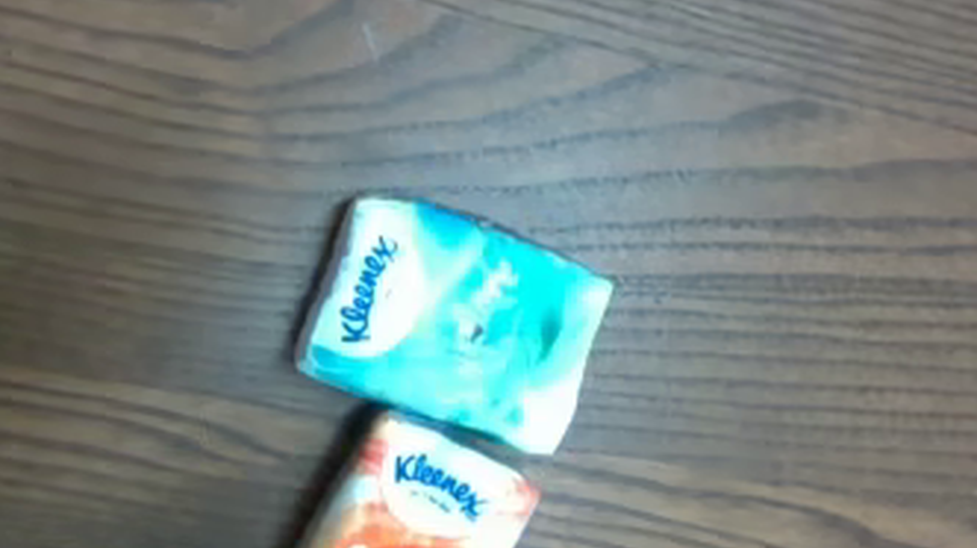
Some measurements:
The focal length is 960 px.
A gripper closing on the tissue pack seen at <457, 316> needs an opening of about 0.075 meters.
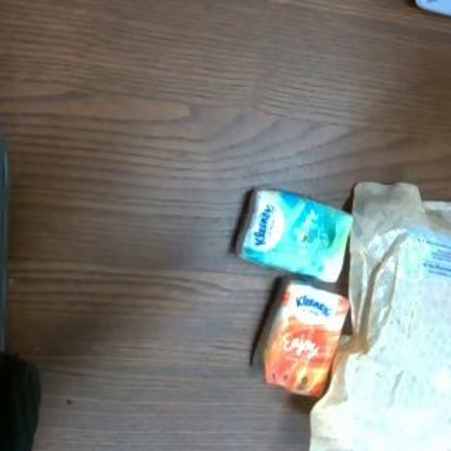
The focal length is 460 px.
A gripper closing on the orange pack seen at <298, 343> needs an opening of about 0.054 meters.
